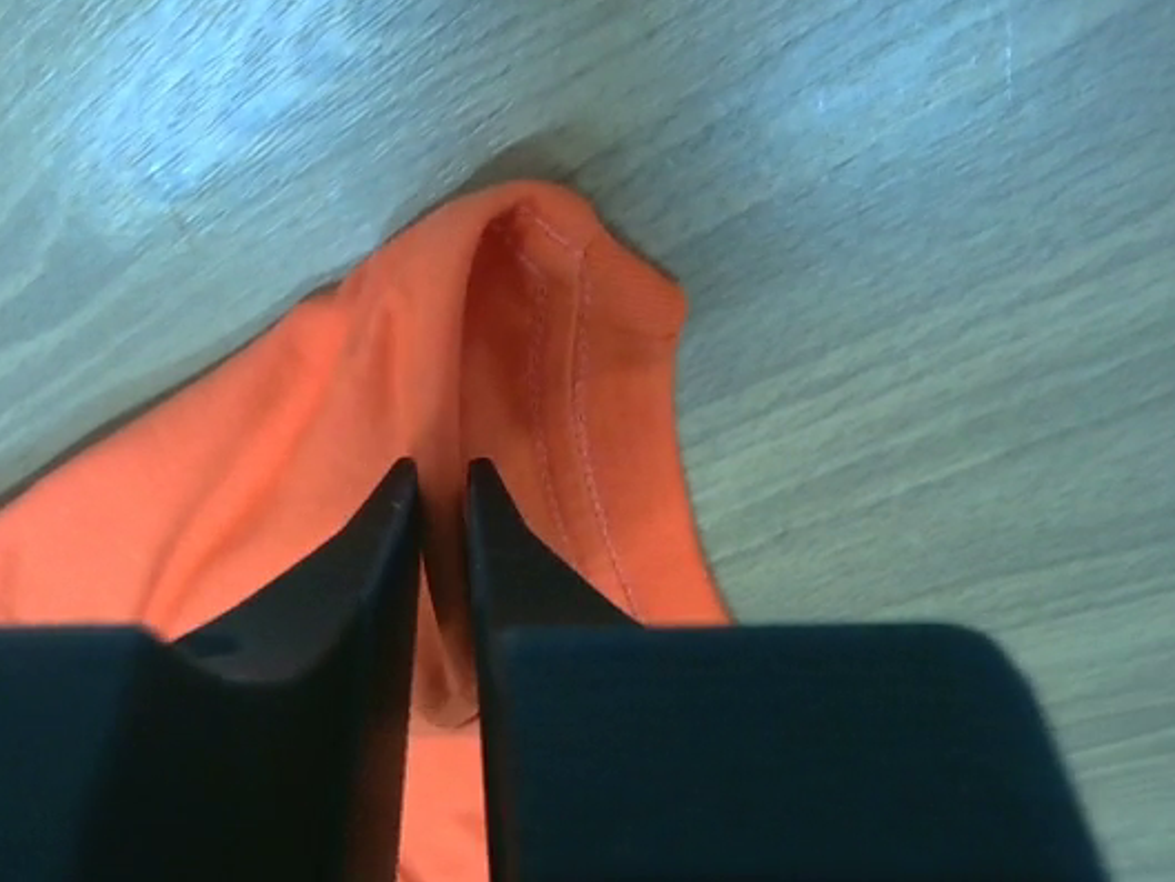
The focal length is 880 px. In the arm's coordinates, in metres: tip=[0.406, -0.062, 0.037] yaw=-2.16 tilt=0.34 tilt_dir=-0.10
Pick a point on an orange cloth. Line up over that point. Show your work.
Orange cloth: pixel (503, 334)
Spot straight below the gripper: (455, 432)
Gap right in the image ≈ 0.008 m
Gap up in the image ≈ 0.017 m
Image right, in the arm's axes = (cos(yaw), sin(yaw)) = (cos(-2.16), sin(-2.16)) = (-0.556, -0.831)
Image up, in the arm's axes = (-sin(yaw), cos(yaw)) = (0.831, -0.556)
Move = gap right · image right + gap up · image up = 0.008 · (-0.556, -0.831) + 0.017 · (0.831, -0.556) = (0.010, -0.016) m
New position = tip + move = (0.406, -0.062) + (0.010, -0.016) = (0.416, -0.078) m
Length of the move = √(0.010² + (-0.016)²) = 0.019 m
Lined up to begin with (within 0.02 m)? 0.019 < 0.02, so yes
